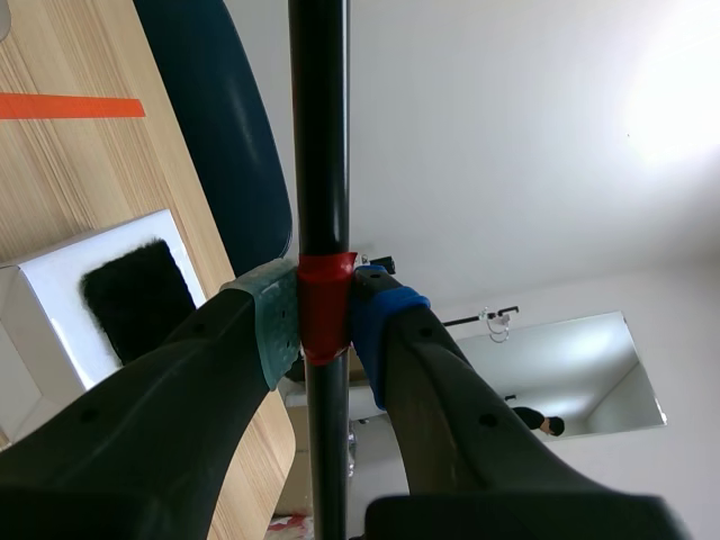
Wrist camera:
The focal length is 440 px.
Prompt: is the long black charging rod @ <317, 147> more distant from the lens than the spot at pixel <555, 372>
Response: no

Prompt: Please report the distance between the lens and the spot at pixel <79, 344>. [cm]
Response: about 26.4 centimeters

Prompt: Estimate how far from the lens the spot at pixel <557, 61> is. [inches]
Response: about 51.5 inches

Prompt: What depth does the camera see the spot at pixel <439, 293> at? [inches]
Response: about 86.1 inches

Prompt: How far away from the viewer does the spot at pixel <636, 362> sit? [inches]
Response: about 94.6 inches

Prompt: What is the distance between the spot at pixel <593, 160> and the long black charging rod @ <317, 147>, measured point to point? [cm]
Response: about 178.3 centimeters

